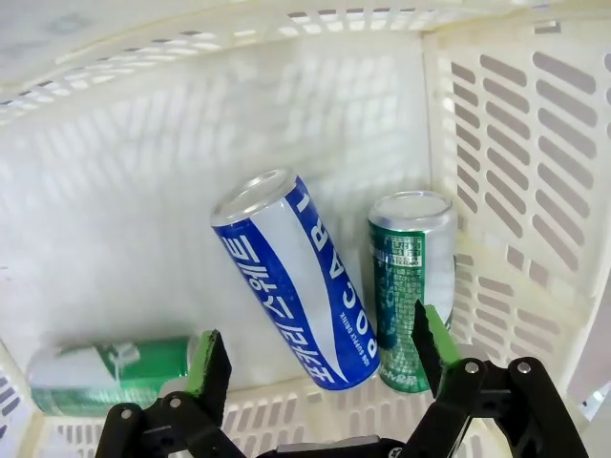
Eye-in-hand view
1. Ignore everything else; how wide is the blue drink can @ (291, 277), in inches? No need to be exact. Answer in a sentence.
From the image, the width of the blue drink can @ (291, 277) is estimated at 2 in.
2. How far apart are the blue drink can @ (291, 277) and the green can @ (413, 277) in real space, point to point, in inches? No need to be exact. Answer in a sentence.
The green can @ (413, 277) lies at a distance from the blue drink can @ (291, 277) of about 3 in.
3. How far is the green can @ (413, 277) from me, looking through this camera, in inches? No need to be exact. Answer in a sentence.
Looking through the camera, the green can @ (413, 277) is about 7 in away.
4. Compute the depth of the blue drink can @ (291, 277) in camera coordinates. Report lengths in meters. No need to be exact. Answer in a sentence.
The estimated depth of the blue drink can @ (291, 277) from the camera is 0.16 m.
